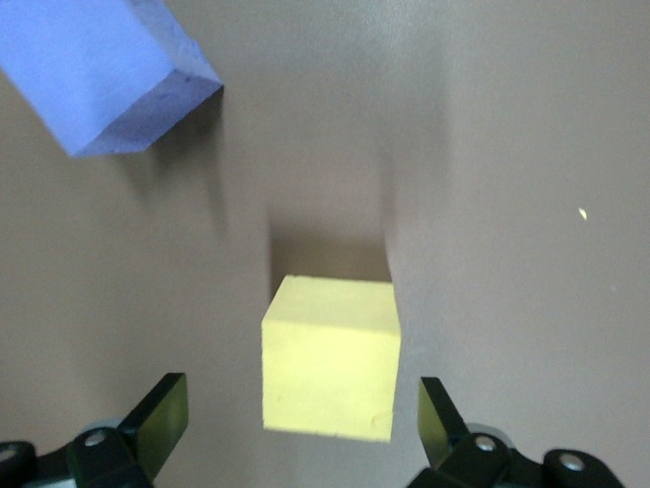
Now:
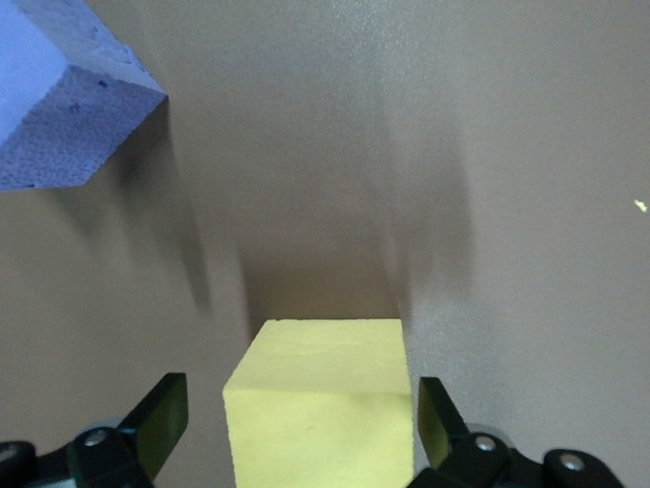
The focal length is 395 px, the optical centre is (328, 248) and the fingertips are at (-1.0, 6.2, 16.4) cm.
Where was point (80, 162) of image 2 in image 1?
[150, 133]
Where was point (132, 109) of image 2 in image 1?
[197, 95]
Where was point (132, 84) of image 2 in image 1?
[205, 78]
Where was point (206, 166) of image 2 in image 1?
[248, 143]
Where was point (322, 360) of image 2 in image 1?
[333, 307]
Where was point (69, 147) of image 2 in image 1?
[148, 123]
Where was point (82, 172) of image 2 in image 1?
[147, 141]
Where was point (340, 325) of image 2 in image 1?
[345, 283]
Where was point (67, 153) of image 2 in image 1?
[145, 127]
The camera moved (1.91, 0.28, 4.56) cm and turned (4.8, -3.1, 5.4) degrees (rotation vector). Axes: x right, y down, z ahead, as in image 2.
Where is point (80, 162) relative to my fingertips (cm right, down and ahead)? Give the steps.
Same point in image 1: (150, 133)
Lens distortion: small
With the camera's turn undone = (150, 133) rotated by (-4.8, 3.1, -5.4) degrees = (170, 186)
Parallax in x = 170 - 80 = 90 px
Pixels from centre = 170 - 328 = -158 px
Depth = (focal length · move right - pixels from centre · move ahead) / parallax = (395 · 1.91 - (-158) · 4.56) / 90 = (754.45 - (-720.48)) / 90 = 1474.93 / 90 = 16.4 cm
Right of the camera = (x - centre x) · depth / focal length = (80 - 328) · 16.4 / 395 = -10.3 cm
Down from the camera = (y - centre y) · depth / focal length = (162 - 248) · 16.4 / 395 = -3.6 cm
Offset = (right, down, depth) - fingertips = (-10.3, -3.6, 16.4) - (-1.0, 6.2, 16.4) = (-9.3, -9.8, 0.0) cm
Between the fingers? no
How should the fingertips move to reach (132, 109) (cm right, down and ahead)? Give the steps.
Same point in image 1: (197, 95)
Lens distortion: small
With the camera's turn undone = (197, 95) rotated by (-4.8, 3.1, -5.4) degrees = (212, 145)
Parallax in x = 212 - 132 = 80 px
Pixels from centre = 212 - 328 = -116 px
Depth = (focal length · move right - pixels from centre · move ahead) / parallax = (395 · 1.91 - (-116) · 4.56) / 80 = (754.45 - (-528.96)) / 80 = 1283.41 / 80 = 16.0 cm
Right of the camera = (x - centre x) · depth / focal length = (132 - 328) · 16.0 / 395 = -7.9 cm
Down from the camera = (y - centre y) · depth / focal length = (109 - 248) · 16.0 / 395 = -5.6 cm
Offset = (right, down, depth) - fingertips = (-7.9, -5.6, 16.0) - (-1.0, 6.2, 16.4) = (-6.9, -11.8, -0.4) cm
Between the fingers? no
